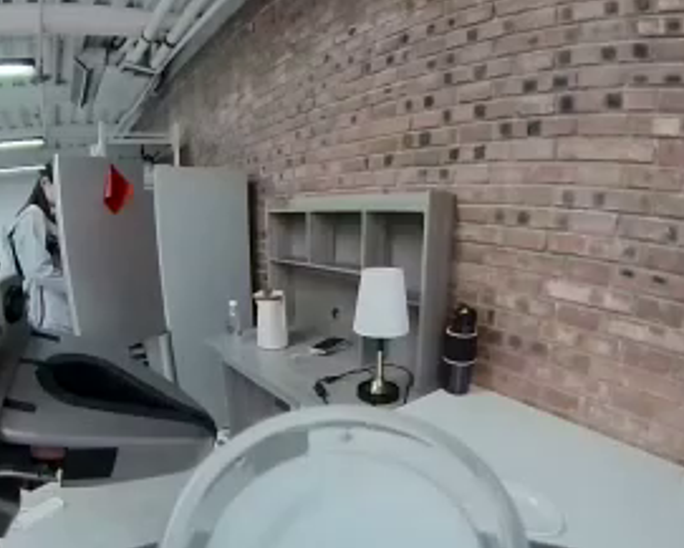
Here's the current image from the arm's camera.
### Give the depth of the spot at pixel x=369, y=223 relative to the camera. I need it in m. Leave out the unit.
1.245

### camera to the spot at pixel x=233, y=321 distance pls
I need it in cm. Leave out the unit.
148.3

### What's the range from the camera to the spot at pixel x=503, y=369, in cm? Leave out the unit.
103.1

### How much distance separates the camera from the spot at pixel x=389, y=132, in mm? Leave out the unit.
1303

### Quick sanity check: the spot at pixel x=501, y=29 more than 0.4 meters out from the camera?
Yep

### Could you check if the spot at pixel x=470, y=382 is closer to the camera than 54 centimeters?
Nope

